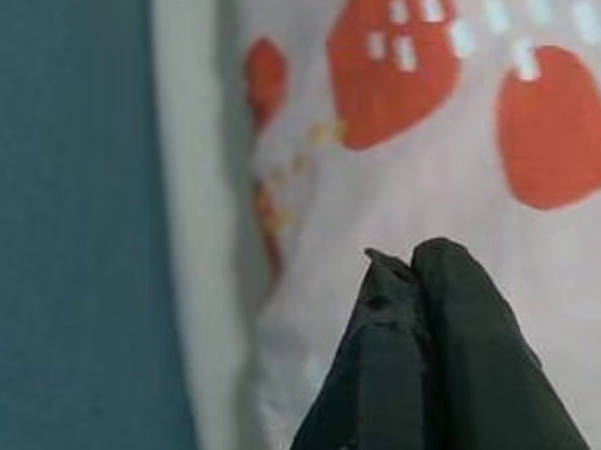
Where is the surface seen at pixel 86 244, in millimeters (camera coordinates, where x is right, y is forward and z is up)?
(-114, 440, -11)

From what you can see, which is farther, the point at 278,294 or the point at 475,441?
the point at 278,294

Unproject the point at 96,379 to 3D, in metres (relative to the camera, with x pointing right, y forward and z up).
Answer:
(-0.101, 0.413, -0.077)

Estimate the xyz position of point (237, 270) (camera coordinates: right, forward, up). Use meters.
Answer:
(-0.036, 0.469, -0.026)

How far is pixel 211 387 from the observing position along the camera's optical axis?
45.0 cm

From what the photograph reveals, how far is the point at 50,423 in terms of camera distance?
1.223ft

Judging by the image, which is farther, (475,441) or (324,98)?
(324,98)

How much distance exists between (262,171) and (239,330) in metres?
0.123

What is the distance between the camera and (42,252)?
1.318ft

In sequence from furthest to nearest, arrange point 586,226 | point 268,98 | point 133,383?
1. point 133,383
2. point 268,98
3. point 586,226

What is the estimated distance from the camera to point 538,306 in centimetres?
23.6

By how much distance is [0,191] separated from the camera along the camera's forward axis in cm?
38.5

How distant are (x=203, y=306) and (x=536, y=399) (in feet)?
1.327

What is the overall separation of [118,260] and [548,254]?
11.34 inches

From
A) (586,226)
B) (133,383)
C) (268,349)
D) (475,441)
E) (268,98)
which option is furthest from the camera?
(133,383)

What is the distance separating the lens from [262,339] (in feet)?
1.055

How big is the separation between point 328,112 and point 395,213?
0.220 feet

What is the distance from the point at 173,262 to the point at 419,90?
0.254m

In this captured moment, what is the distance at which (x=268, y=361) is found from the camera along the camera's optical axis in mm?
315

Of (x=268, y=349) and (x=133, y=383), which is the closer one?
(x=268, y=349)

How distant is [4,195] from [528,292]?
25.6cm

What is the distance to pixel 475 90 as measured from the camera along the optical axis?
27.3 cm

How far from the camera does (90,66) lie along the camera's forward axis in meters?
0.502
